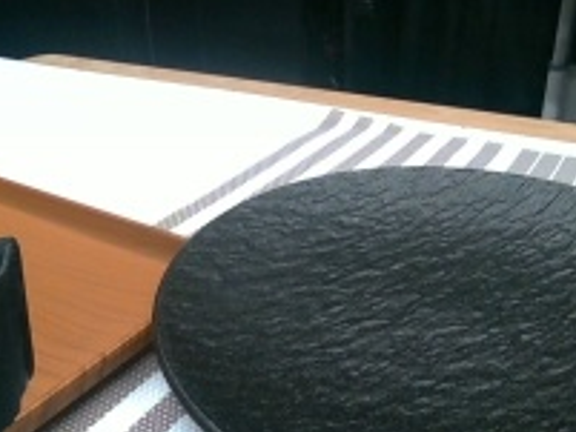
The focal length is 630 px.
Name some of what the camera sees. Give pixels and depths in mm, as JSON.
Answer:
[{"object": "plate", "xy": [434, 318], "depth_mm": 228}]

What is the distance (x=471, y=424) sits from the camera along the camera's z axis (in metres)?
0.180

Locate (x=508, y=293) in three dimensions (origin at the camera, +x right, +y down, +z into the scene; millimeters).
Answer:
(84, 30, 240)

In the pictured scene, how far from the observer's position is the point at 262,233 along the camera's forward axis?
0.272 meters

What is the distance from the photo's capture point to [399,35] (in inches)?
81.42

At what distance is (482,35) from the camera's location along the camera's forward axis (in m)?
1.922

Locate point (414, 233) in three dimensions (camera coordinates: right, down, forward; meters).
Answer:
(0.056, 0.008, 0.279)

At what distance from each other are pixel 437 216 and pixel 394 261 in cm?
4.1

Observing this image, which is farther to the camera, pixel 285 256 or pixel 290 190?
pixel 290 190

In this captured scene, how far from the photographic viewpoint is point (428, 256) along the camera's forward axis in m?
0.265

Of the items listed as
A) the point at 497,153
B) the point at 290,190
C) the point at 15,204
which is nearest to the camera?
the point at 290,190

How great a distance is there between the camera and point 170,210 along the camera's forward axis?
339 mm

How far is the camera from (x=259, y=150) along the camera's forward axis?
0.412 meters

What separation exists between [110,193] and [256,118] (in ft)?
0.489

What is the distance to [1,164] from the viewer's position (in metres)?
0.408

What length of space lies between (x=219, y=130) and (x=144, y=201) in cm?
12.1

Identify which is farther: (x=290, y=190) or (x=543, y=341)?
(x=290, y=190)

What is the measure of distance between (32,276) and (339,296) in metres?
0.140
